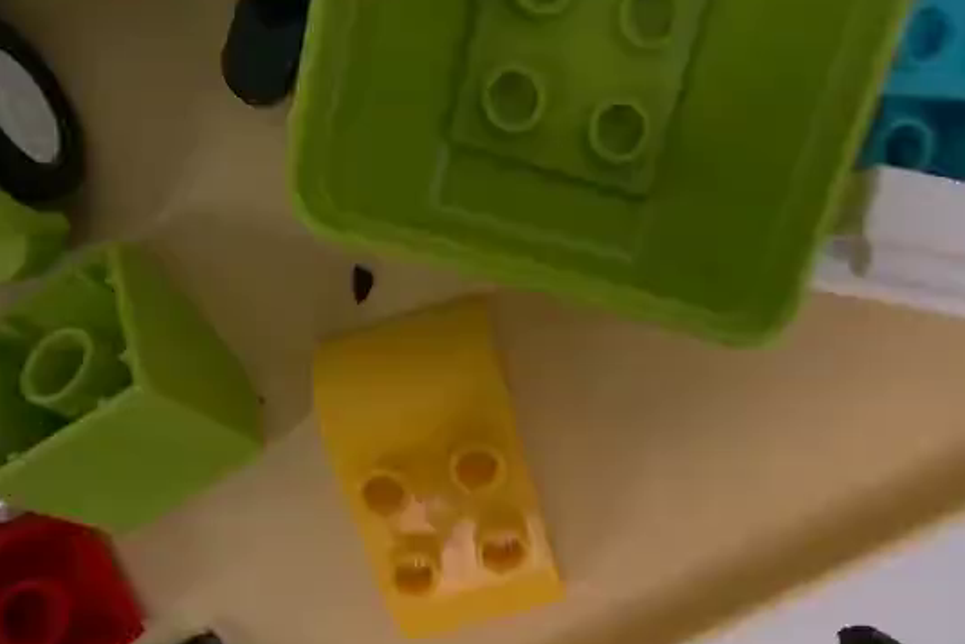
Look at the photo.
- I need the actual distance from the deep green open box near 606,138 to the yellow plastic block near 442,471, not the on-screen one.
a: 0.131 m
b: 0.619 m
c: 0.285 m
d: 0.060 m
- d
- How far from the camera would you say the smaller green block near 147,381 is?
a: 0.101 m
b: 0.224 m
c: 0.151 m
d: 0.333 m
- a
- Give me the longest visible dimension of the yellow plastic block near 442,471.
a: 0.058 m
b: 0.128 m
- a
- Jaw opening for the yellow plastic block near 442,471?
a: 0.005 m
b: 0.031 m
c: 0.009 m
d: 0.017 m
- b
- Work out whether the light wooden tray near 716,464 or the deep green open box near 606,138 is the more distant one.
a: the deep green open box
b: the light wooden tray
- b
